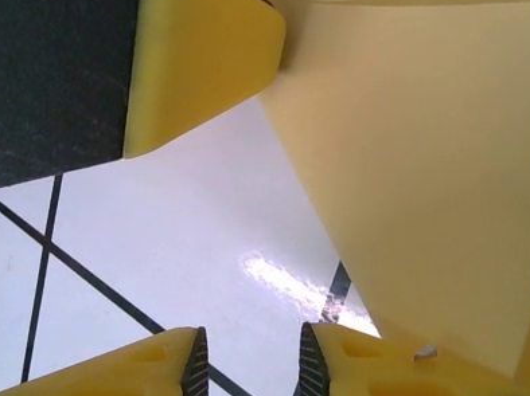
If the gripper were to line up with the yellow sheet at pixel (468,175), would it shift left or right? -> right
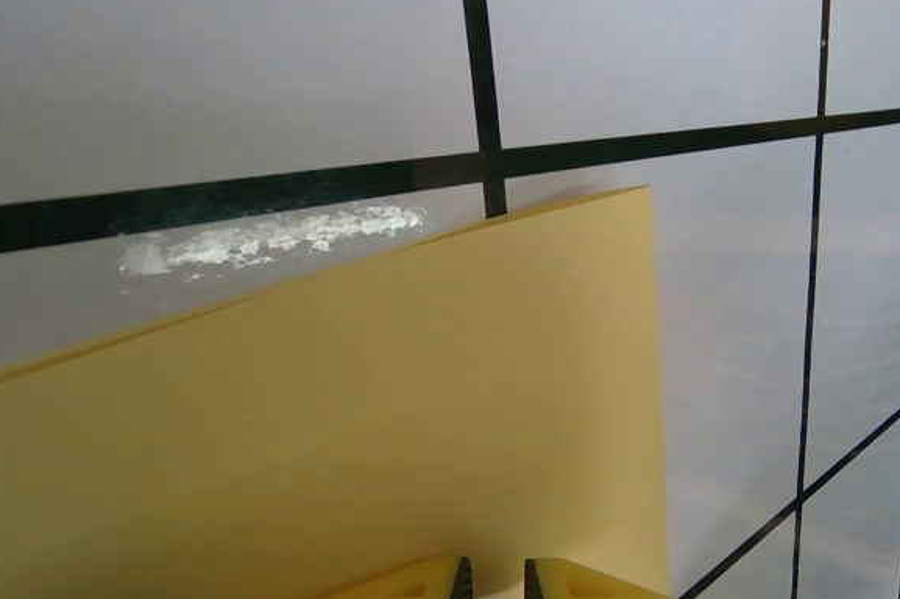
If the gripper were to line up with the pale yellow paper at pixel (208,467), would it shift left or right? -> left
